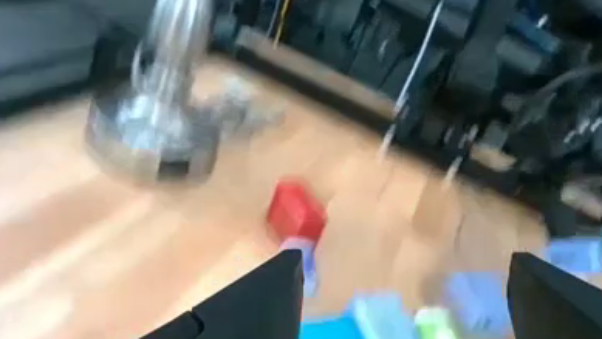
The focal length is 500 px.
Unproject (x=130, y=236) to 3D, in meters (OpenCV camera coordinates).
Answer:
(-0.136, 0.054, 0.422)

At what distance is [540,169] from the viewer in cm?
46.2

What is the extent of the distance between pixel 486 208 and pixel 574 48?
277 mm

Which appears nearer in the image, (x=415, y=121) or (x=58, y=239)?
(x=58, y=239)

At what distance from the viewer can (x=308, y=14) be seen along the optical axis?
370.4 centimetres

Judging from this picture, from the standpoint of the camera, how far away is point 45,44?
2.63 metres

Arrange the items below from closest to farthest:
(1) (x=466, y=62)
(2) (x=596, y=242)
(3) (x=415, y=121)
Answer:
(2) (x=596, y=242)
(1) (x=466, y=62)
(3) (x=415, y=121)

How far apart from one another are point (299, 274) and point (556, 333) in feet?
0.16

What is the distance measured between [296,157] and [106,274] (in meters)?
0.30

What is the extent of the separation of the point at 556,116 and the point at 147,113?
38.9 cm

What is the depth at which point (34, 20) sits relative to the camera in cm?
280.4

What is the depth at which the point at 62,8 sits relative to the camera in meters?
3.07

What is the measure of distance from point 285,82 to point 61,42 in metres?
2.31

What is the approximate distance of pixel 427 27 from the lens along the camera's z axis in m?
1.09

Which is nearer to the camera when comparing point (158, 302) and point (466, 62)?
point (158, 302)

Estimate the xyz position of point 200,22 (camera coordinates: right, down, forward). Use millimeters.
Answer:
(-88, -131, 465)

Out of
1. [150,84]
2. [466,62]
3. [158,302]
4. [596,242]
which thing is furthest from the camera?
[466,62]

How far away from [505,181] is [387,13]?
0.61m

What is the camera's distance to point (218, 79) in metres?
0.75

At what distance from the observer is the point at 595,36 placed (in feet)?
1.47

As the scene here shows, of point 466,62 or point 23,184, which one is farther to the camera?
point 466,62

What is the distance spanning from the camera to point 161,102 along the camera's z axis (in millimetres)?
497

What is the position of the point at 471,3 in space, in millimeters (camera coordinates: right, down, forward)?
(401, -389, 1149)
